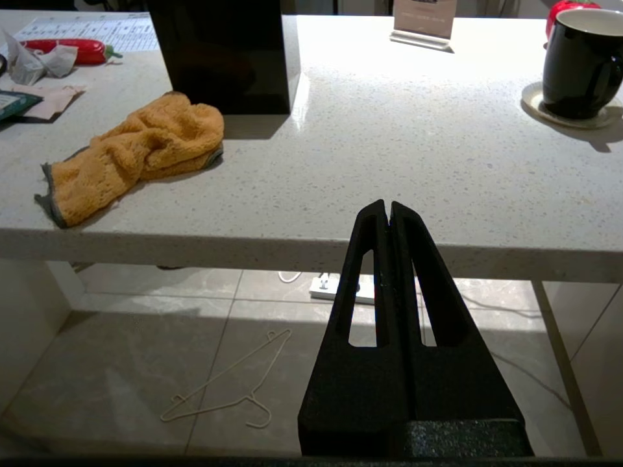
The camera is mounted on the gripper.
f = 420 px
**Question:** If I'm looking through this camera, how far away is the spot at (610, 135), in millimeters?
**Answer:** 429 mm

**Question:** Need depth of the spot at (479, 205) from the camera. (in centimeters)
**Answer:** 36 cm

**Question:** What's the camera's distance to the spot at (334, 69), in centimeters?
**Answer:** 60 cm

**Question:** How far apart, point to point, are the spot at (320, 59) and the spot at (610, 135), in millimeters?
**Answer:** 401 mm

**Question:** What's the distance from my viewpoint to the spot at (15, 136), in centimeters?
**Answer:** 49 cm

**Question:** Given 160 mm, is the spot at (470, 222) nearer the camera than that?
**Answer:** no

